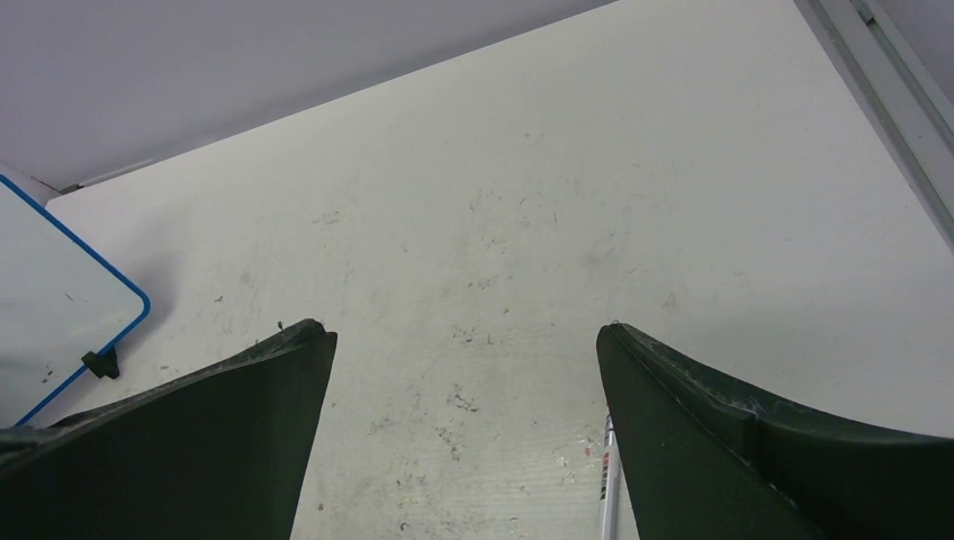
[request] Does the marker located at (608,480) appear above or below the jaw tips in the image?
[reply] below
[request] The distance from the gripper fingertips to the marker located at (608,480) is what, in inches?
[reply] 9.3
